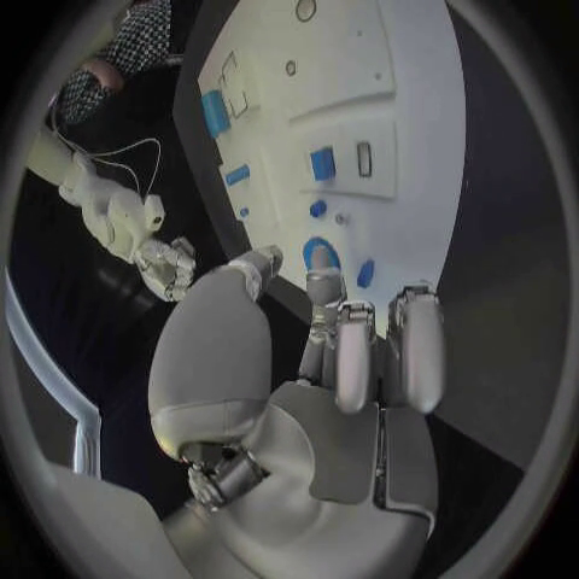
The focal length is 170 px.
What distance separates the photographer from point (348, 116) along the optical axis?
10.0 centimetres

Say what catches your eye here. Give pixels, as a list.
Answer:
- white task board [423,158]
- black table [507,241]

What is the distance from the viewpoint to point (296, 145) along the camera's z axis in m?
0.150

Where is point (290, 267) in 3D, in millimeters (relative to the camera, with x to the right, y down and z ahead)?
(-4, -36, 312)

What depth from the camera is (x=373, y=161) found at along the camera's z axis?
10.6 centimetres

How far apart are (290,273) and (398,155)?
10.01 inches

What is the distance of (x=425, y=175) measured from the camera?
8.5 centimetres

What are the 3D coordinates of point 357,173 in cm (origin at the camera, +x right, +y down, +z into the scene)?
(5.7, -8.2, 12.1)

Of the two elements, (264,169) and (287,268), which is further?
(287,268)

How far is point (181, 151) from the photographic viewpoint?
39.1 centimetres

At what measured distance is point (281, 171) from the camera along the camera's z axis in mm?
186

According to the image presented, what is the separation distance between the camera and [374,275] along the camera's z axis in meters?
0.175

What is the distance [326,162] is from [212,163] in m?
0.320

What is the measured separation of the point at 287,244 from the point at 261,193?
8.1 cm

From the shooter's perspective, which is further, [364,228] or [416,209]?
[364,228]

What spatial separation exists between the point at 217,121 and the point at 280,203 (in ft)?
0.493

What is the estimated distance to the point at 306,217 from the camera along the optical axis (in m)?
0.207
